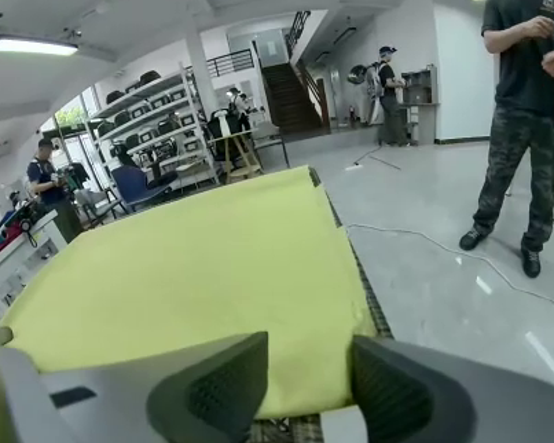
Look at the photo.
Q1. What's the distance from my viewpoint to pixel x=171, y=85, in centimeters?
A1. 297.9 centimeters

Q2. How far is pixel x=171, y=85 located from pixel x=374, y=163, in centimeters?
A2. 335.7 centimeters

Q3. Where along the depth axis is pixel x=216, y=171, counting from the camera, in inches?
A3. 132.5 inches

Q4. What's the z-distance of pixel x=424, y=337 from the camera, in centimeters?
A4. 58.0 centimeters

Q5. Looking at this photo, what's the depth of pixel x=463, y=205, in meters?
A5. 1.189 meters

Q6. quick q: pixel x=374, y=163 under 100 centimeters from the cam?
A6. no

